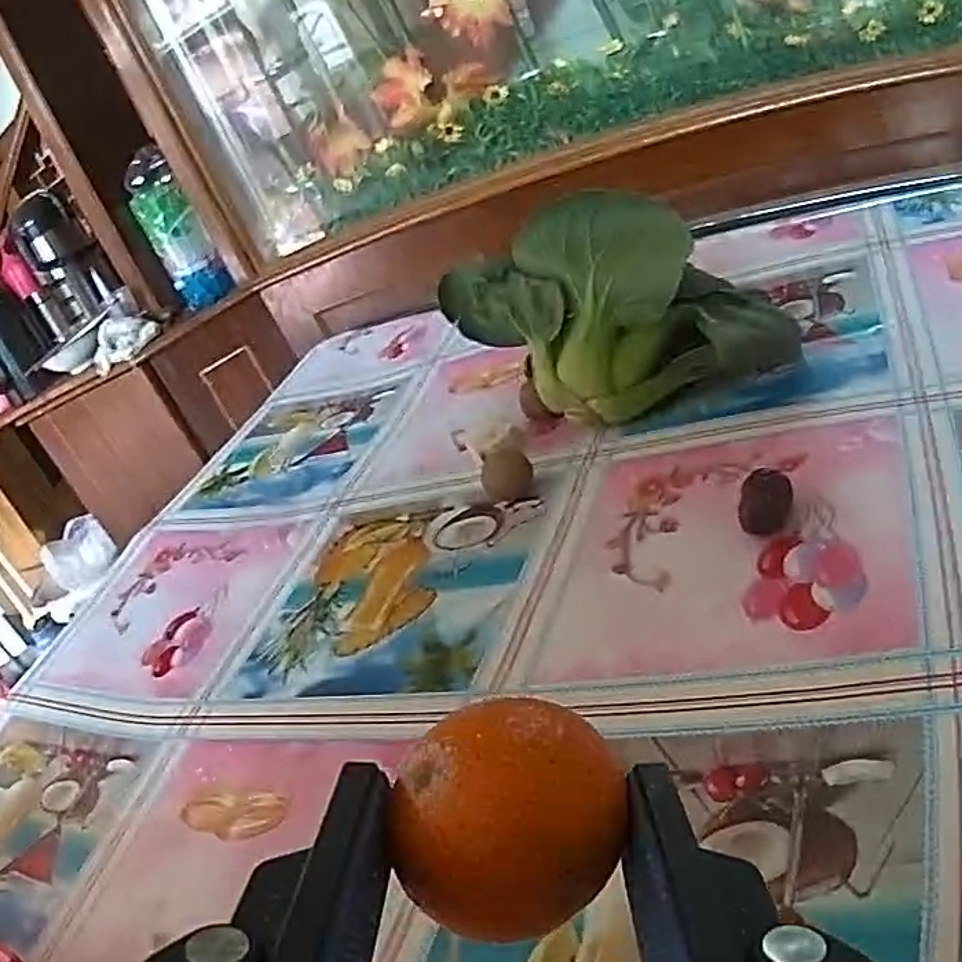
Q1. how wide would u say the orange at <511, 818> is
(in m) No need to be exact. Digits only.
A1. 0.03

Q2. Which of these is closer to the viewer: the orange at <511, 818> or the leafy green vegetable at <610, 308>?
A2. orange

Q3. Compute the depth of the small dark fruit at <763, 501> in camera coordinates. (in m) No need to be exact. Digits only.
A3. 0.26

